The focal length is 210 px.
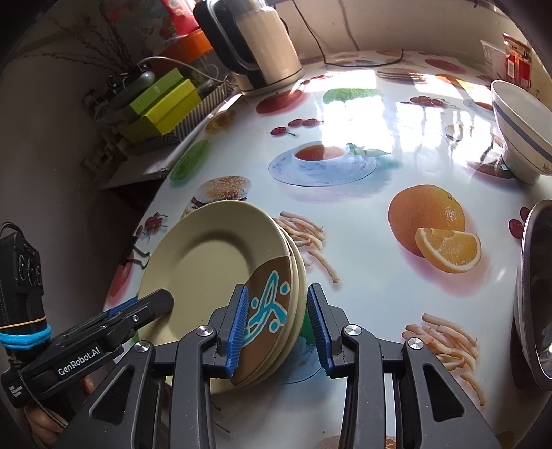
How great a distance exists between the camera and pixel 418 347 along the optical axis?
0.200 ft

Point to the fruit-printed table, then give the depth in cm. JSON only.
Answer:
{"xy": [362, 241], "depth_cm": 14.0}

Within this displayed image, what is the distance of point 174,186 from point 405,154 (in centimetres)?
30.3

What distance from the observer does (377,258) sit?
0.13 meters

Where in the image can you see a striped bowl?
[521,138]

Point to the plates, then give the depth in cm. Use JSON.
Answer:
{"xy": [220, 273], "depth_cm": 14.6}

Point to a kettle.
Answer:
(262, 45)

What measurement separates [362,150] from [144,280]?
0.24 m

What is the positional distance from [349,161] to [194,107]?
1.431 ft

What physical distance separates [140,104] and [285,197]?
17.10 inches

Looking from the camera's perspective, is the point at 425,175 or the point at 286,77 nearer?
the point at 425,175

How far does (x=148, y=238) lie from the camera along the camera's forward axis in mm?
255

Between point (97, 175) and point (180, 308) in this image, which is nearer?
point (180, 308)

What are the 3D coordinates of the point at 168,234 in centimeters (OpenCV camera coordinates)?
(-9.7, 0.0, 17.6)

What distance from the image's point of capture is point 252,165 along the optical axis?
0.23 m

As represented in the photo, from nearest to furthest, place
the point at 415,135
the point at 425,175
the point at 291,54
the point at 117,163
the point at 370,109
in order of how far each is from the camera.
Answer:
1. the point at 425,175
2. the point at 415,135
3. the point at 370,109
4. the point at 291,54
5. the point at 117,163

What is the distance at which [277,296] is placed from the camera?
10.9 centimetres

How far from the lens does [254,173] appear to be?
0.22 m

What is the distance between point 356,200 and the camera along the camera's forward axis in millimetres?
157

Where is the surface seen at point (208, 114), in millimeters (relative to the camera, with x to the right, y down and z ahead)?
(-159, -284, 426)

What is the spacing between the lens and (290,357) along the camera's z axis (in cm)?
12.0
